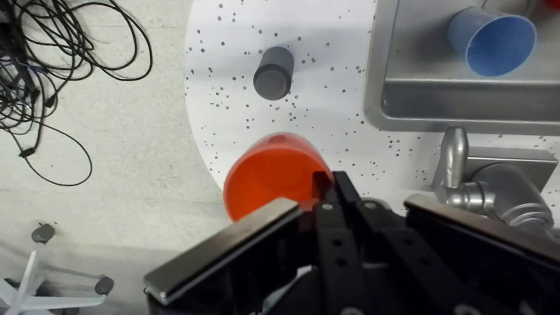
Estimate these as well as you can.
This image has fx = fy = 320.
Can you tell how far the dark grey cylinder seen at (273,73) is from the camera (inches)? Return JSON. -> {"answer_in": 8.8}
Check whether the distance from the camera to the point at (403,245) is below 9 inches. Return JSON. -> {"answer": true}
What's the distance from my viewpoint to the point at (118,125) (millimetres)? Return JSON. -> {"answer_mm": 1001}
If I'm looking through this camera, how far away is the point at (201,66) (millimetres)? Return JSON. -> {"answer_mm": 284}
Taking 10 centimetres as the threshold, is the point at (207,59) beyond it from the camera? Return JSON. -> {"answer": true}
